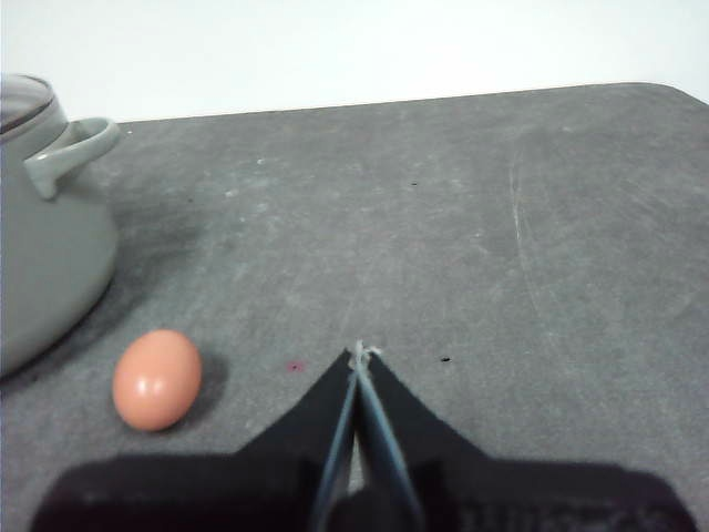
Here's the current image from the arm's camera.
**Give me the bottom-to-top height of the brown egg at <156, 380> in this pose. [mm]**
37 mm

